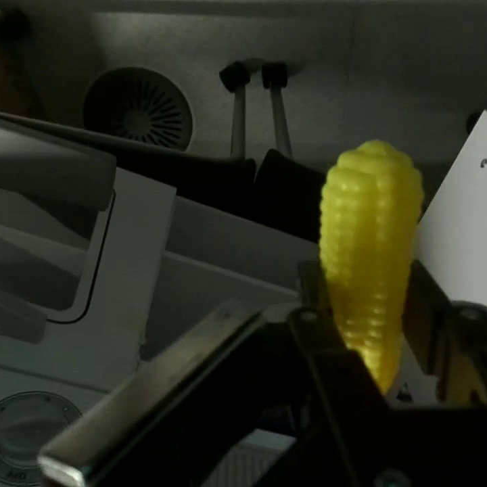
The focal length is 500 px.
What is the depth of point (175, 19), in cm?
95.0
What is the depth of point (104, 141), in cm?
60.5
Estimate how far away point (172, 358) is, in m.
0.11
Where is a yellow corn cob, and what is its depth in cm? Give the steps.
Location: (375, 217)
Endpoints: (319, 259), (409, 271)
Span in the image = √((409 - 319)² + (271 - 259)²) = 91 px
Actual span ≈ 2.8 cm
Distance from the camera = focal length · actual span / span in the image = 500 · 2.8 / 91 = 15.4 cm
